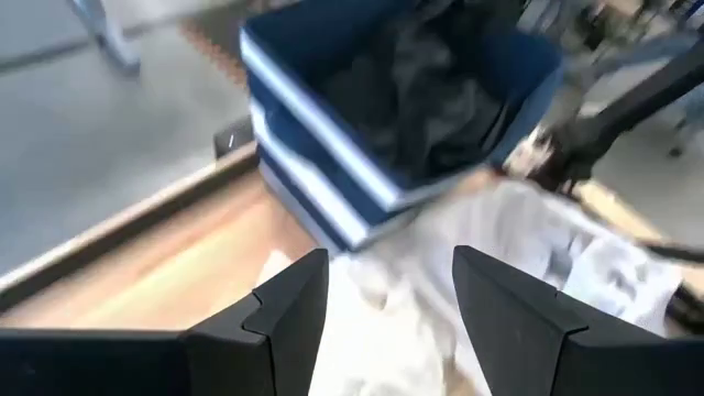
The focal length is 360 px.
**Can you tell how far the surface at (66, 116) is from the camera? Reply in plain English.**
The surface at (66, 116) has a depth from the camera of 1458 mm.

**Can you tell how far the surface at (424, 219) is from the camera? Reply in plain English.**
The surface at (424, 219) has a depth from the camera of 542 mm.

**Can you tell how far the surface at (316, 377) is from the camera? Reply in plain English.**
The surface at (316, 377) has a depth from the camera of 350 mm.

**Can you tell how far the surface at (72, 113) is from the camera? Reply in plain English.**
The surface at (72, 113) has a depth from the camera of 1470 mm.

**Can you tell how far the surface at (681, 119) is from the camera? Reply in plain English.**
The surface at (681, 119) has a depth from the camera of 2410 mm.

